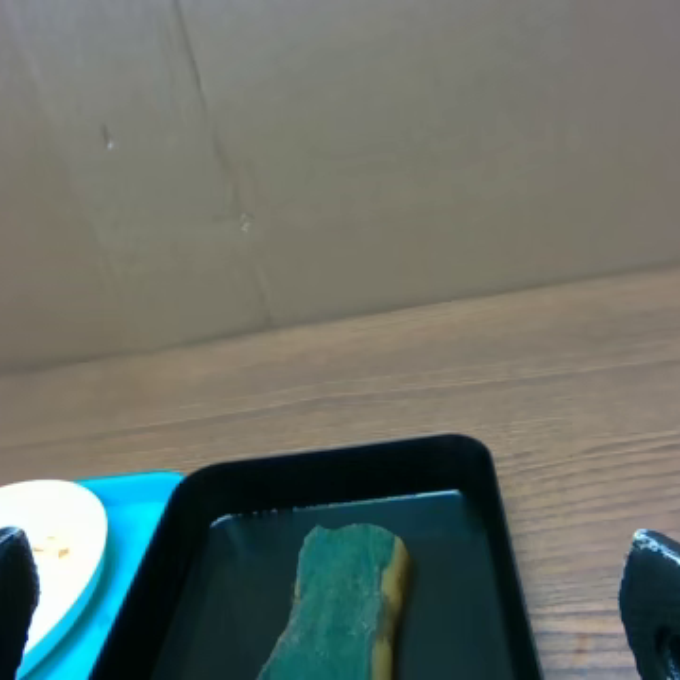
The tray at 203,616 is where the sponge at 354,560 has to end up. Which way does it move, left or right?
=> left
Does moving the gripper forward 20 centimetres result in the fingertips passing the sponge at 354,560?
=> yes
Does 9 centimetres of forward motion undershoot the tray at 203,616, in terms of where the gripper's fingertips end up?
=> yes
